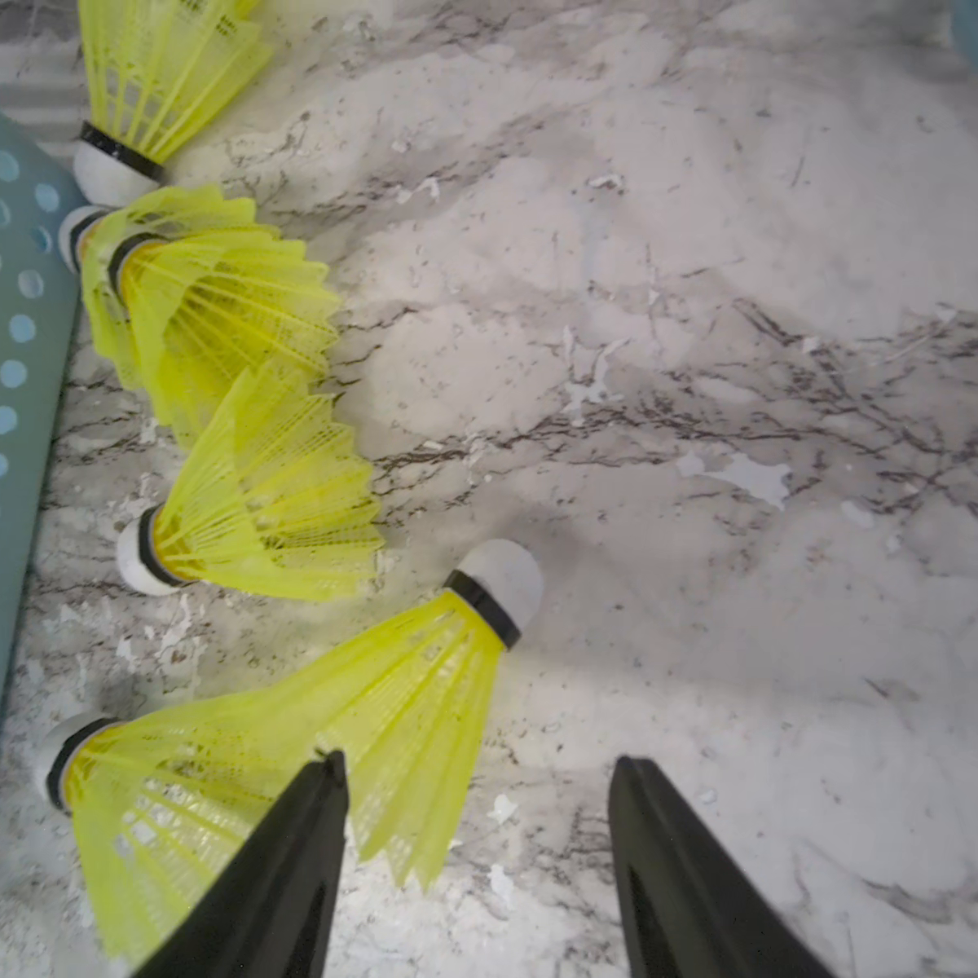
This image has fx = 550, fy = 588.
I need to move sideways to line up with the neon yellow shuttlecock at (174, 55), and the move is 100 millimeters to the left.
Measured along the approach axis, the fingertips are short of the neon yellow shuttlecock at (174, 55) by 164 millimeters.
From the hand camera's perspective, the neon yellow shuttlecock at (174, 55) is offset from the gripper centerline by 127 millimeters up.
